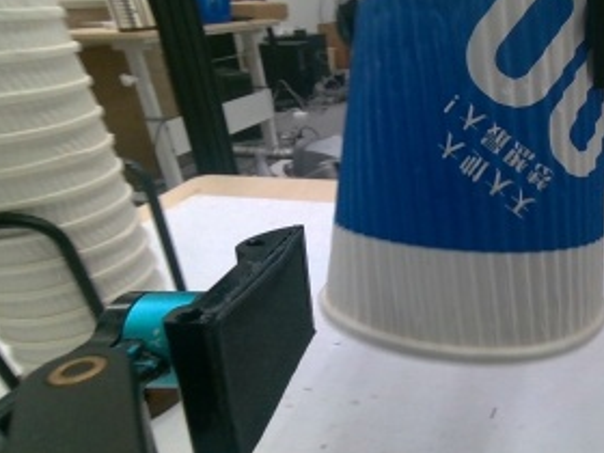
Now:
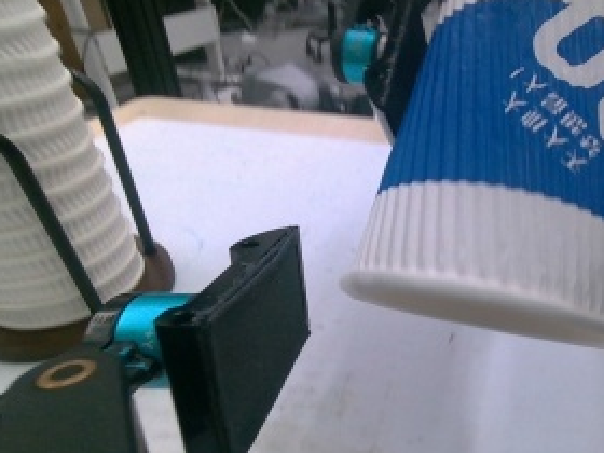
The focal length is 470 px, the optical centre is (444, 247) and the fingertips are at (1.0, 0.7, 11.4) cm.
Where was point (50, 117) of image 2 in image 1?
[101, 205]
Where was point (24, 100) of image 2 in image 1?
[76, 190]
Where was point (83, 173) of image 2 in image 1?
[129, 254]
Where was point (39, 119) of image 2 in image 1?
[91, 208]
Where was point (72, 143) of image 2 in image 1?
[120, 227]
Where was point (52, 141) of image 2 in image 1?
[101, 227]
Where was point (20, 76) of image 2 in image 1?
[74, 170]
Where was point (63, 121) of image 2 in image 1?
[112, 207]
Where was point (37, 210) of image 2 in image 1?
[83, 291]
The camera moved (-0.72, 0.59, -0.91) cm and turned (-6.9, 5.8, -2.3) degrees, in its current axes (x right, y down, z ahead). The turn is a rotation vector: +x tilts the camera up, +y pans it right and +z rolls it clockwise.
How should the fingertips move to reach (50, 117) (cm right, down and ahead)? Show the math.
Same point in image 1: (101, 205)
Lens distortion: small
Corrected for the turn = (101, 205) rotated by (6.9, -5.8, 2.3) degrees = (17, 124)
Shift in x = 17 - 50 = -33 px
Pixels from centre = 17 - 444 = -427 px
Depth = (focal length · move right - pixels from centre · move ahead) / shift = (470 · (-0.72) - (-427) · (-0.91)) / (-33) = (-338.4 - 388.57) / (-33) = -726.97 / (-33) = 22.0 cm
Right of the camera ≈ -18.7 cm
Down from the camera ≈ -6.2 cm
Offset = (right, down, depth) - fingertips = (-18.7, -6.2, 22.0) - (1.0, 0.7, 11.4) = (-19.7, -6.9, 10.6) cm
Would the fingertips close on that exact spot? no
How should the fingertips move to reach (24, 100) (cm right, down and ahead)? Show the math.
Same point in image 1: (76, 190)
Lens distortion: small
Corrected for the turn = (76, 190) rotated by (6.9, -5.8, 2.3) degrees = (-15, 105)
Shift in x = -15 - 24 = -39 px
Pixels from centre = -15 - 444 = -459 px
Depth = (focal length · move right - pixels from centre · move ahead) / shift = (470 · (-0.72) - (-459) · (-0.91)) / (-39) = (-338.4 - 417.69) / (-39) = -756.09 / (-39) = 19.4 cm
Right of the camera ≈ -17.5 cm
Down from the camera ≈ -6.1 cm
Offset = (right, down, depth) - fingertips = (-17.5, -6.1, 19.4) - (1.0, 0.7, 11.4) = (-18.5, -6.8, 8.0) cm
Would the fingertips close on that exact spot? no
